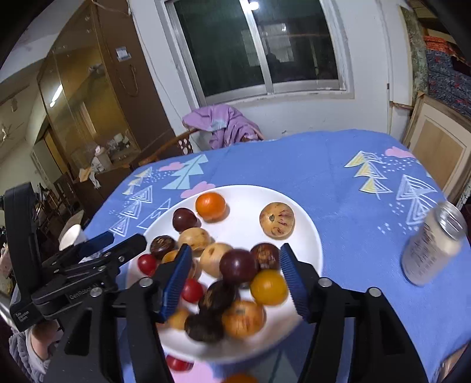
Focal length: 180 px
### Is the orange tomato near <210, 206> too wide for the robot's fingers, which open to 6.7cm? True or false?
False

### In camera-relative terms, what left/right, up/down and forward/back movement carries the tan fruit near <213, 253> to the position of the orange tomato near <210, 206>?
1.4cm to the left, 5.0cm up, 7.1cm forward

